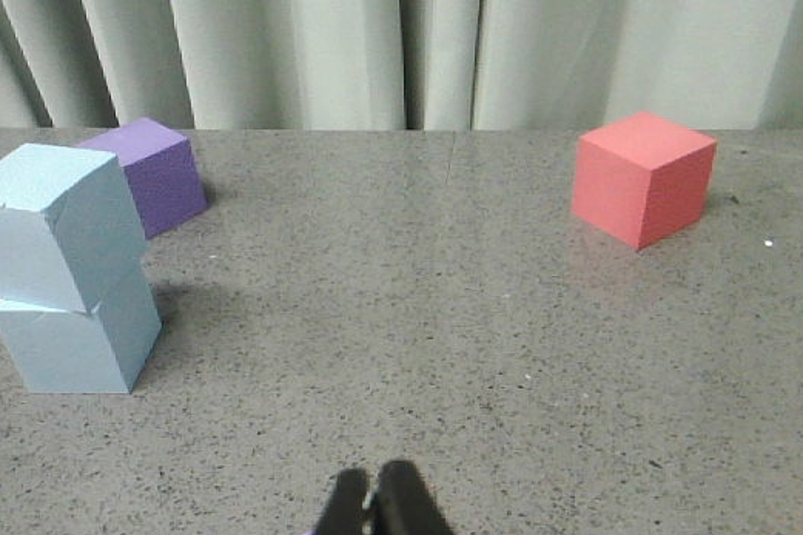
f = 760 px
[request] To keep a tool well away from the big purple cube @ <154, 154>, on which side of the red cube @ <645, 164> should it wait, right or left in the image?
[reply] right
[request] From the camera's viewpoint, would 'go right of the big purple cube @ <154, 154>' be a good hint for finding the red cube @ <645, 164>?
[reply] yes
